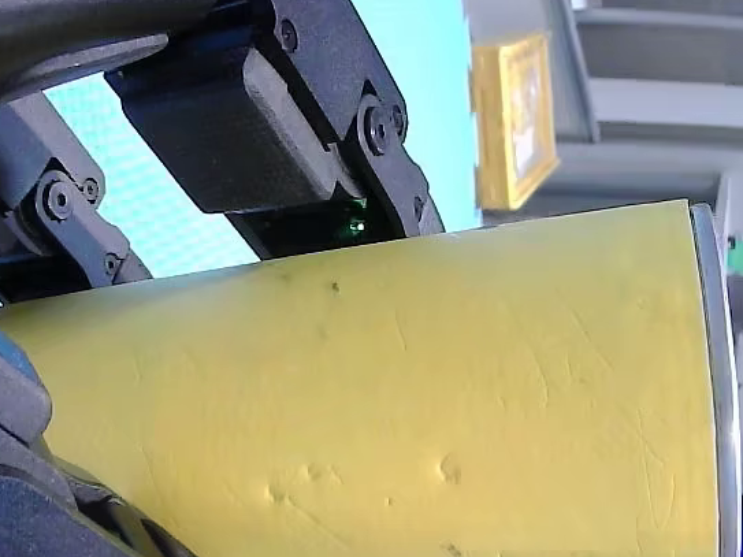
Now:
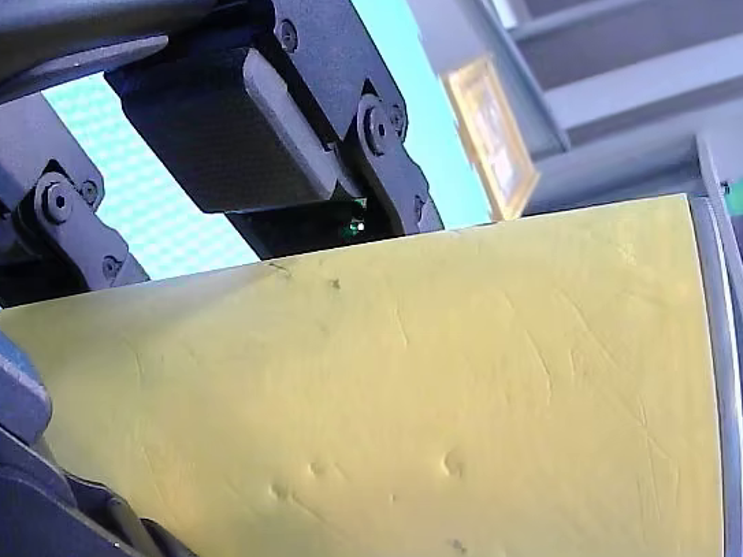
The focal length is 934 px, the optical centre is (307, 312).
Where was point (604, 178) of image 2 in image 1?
[620, 181]
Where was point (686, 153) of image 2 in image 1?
[707, 188]
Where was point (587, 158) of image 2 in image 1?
[611, 156]
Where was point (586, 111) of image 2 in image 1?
[624, 110]
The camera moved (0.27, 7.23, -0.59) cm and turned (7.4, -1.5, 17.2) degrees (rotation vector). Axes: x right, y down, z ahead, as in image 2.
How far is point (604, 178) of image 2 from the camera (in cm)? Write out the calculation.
In image 1: (620, 181)
Lens distortion: too large to triangulate
Depth ≈ 261.4 cm
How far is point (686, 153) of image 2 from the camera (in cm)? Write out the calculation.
In image 1: (707, 188)
Lens distortion: too large to triangulate
Depth ≈ 249.8 cm
